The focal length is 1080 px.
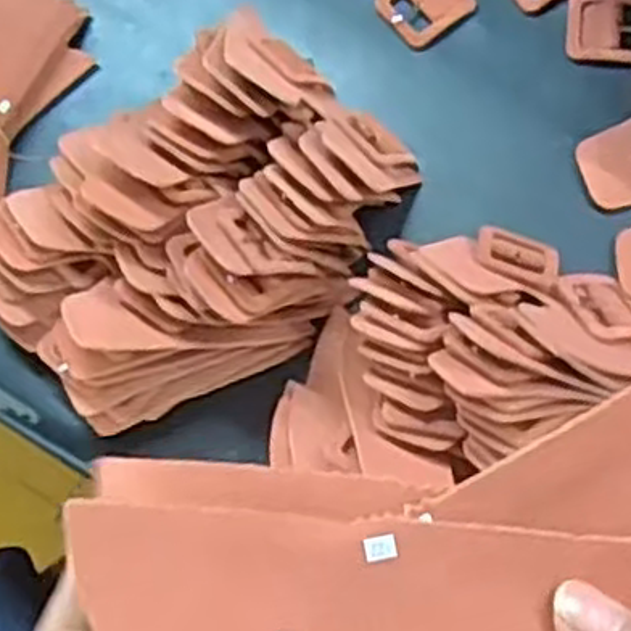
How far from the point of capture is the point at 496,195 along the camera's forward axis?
63.5 centimetres

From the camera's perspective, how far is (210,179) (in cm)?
58.9

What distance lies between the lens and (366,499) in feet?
0.899

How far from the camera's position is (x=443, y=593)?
267mm

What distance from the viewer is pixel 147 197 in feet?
1.868

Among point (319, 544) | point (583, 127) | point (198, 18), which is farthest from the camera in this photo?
point (198, 18)

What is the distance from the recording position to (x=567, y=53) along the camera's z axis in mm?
639

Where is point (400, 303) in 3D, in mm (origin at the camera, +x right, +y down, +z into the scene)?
(43, -6, 545)

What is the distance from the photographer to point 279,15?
0.681m

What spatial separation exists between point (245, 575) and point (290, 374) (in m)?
0.337

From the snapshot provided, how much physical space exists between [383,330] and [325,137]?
4.30 inches

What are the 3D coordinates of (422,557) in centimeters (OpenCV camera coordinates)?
(2.6, 6.0, 26.8)

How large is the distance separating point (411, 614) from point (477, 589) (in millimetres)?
18

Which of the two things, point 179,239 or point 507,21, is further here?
point 507,21

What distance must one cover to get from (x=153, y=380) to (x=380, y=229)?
15.7 cm

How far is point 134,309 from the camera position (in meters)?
0.570

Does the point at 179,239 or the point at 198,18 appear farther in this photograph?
the point at 198,18

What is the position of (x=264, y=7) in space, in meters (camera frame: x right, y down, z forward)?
(-0.032, -0.196, 0.683)

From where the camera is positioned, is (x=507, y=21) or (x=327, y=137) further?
(x=507, y=21)

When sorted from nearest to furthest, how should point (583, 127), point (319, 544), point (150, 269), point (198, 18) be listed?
point (319, 544)
point (150, 269)
point (583, 127)
point (198, 18)

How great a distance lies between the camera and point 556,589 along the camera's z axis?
272 mm

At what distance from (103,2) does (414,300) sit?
30.2cm

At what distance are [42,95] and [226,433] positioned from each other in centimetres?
23.9
